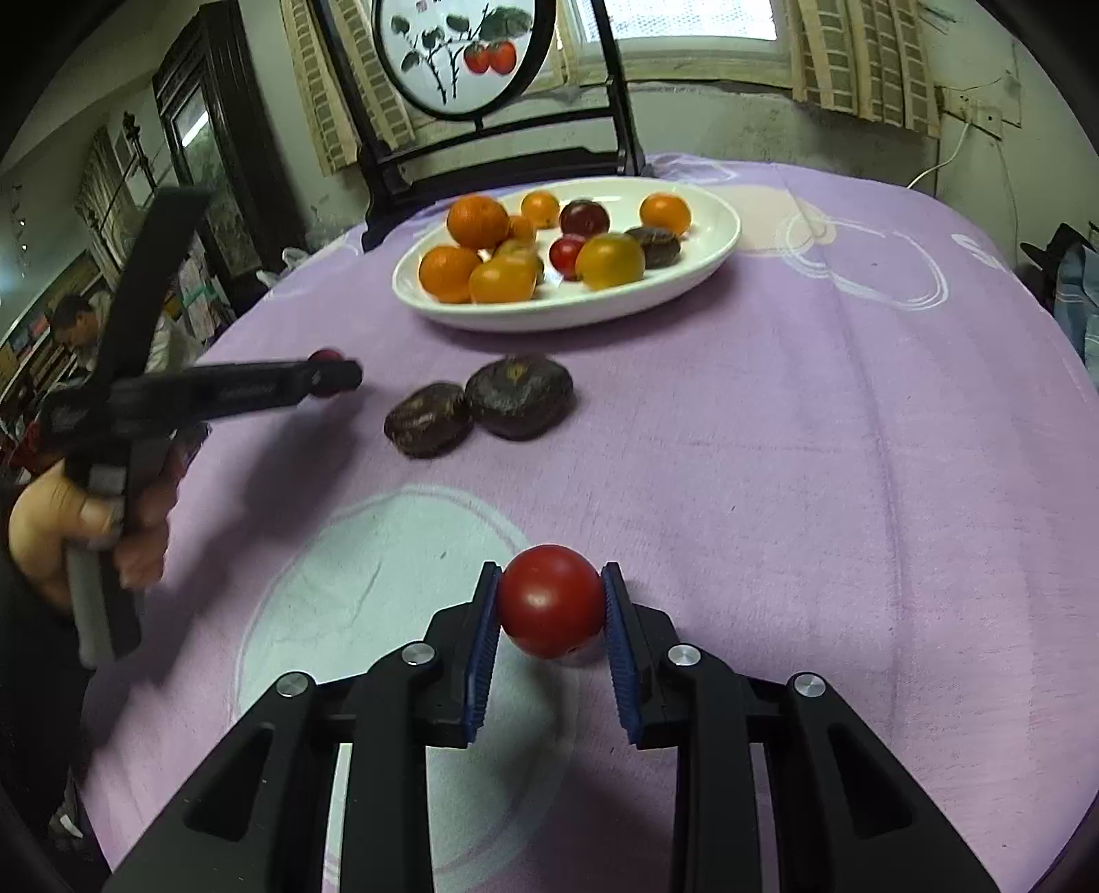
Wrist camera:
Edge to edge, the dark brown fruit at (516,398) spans 5 centimetres.
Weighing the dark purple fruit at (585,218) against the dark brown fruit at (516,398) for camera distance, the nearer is the dark brown fruit.
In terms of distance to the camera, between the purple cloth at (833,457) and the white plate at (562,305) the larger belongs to the white plate.
